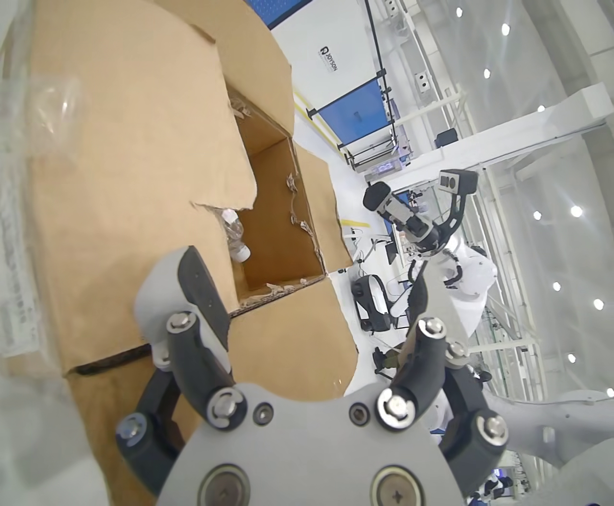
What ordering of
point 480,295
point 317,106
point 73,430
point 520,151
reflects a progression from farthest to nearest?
point 520,151, point 317,106, point 480,295, point 73,430

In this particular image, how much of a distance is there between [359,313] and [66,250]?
3.015 metres

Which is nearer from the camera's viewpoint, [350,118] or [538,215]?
[350,118]

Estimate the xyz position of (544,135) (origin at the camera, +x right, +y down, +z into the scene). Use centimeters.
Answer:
(552.7, -283.1, 498.8)

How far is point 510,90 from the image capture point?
585.3 cm

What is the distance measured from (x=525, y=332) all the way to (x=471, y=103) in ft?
23.205

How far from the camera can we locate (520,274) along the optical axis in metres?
6.694

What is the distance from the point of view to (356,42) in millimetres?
2309

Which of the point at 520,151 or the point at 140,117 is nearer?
the point at 140,117

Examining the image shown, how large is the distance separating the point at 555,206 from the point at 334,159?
6530mm

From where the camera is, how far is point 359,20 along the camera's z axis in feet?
6.742

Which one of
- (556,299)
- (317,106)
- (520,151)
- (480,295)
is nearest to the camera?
(480,295)

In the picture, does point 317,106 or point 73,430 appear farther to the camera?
point 317,106

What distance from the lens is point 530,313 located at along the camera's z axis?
649.8 centimetres

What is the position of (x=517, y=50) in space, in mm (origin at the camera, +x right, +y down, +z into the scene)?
(5525, -5492, 5408)

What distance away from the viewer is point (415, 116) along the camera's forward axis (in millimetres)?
6359

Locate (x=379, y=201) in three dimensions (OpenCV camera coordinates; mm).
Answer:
(132, -103, 452)

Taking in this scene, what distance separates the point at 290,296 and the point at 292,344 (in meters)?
0.051

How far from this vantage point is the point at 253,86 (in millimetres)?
274

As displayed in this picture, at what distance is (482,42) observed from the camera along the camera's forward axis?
5.900 m

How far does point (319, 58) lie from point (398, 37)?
5537 mm

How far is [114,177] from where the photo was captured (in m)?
0.118

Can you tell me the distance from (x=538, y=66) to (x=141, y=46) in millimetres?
9199
